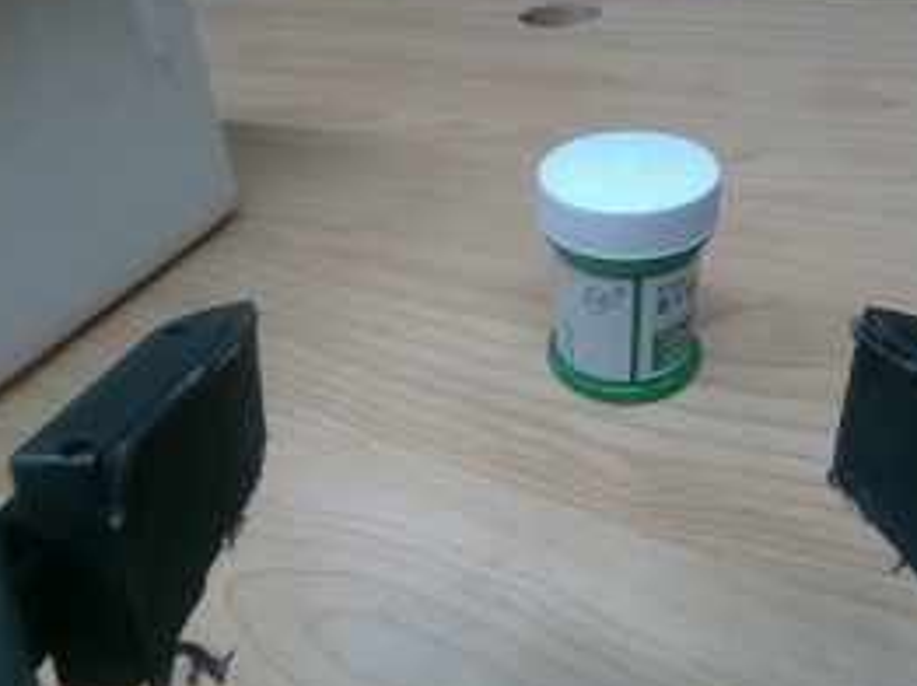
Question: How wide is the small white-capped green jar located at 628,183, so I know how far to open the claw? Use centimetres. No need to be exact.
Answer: It measures about 3 centimetres.

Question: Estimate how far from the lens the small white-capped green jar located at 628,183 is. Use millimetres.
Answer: 164 millimetres.

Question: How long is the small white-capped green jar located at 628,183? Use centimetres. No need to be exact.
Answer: 6 centimetres.

